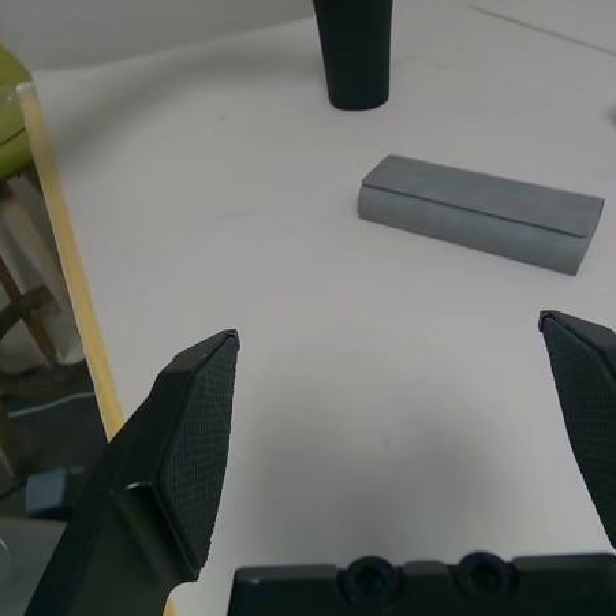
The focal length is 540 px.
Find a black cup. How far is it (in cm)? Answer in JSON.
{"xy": [354, 14], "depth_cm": 47.0}
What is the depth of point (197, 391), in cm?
10.1
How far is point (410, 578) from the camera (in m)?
0.061
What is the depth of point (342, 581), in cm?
6.2
